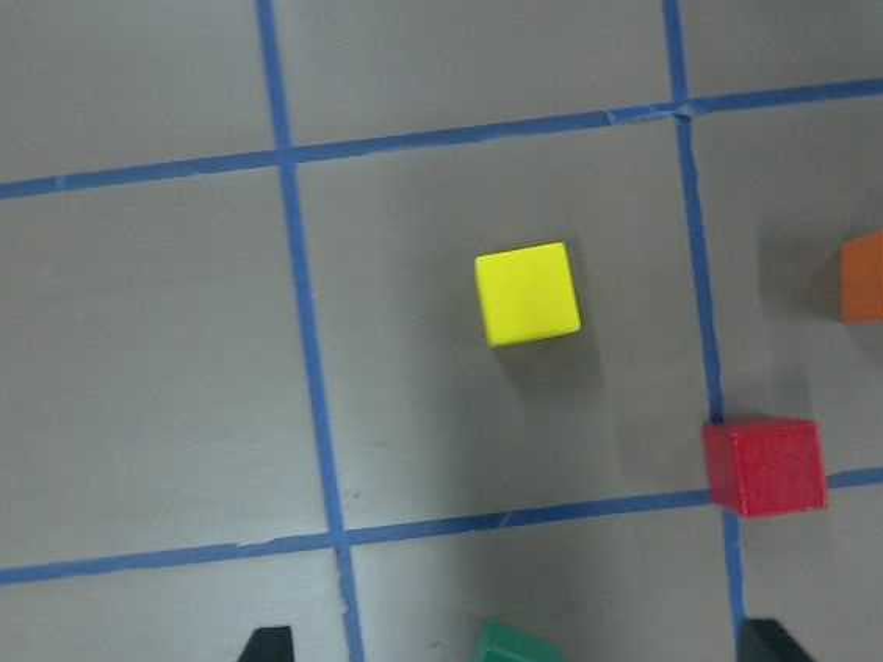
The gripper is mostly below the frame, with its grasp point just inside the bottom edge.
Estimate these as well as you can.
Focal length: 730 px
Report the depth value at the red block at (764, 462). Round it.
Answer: roughly 40 cm
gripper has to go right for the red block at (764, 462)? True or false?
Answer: true
